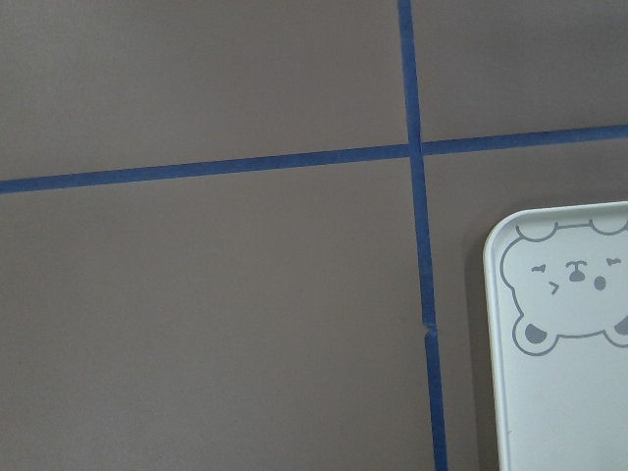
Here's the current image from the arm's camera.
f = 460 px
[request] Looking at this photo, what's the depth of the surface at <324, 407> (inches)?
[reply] 13.6 in
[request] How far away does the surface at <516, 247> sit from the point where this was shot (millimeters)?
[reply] 338 mm
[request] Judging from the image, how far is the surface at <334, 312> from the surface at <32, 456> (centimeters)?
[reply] 26.0 cm
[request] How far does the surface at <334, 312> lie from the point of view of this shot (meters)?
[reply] 0.344 m
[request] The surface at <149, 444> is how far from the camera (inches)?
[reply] 13.8 in
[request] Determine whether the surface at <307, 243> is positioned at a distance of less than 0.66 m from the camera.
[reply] Yes
